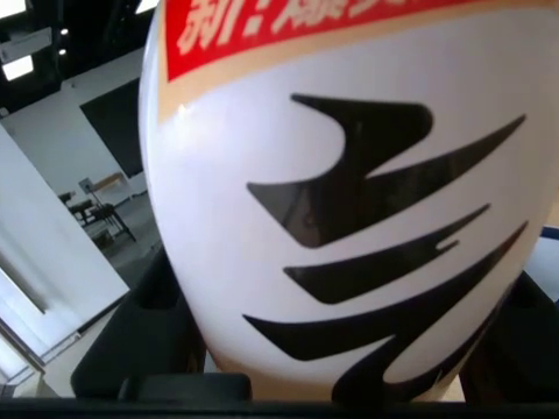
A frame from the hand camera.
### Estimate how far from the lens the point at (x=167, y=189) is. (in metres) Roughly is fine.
0.06 metres.

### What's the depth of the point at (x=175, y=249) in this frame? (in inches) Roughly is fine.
3 inches.

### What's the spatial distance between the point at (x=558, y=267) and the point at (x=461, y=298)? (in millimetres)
300 millimetres.

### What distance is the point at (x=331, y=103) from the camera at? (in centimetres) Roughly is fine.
5 centimetres.

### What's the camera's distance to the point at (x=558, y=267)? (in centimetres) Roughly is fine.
29 centimetres.

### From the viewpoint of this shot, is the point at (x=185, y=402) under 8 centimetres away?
Yes.

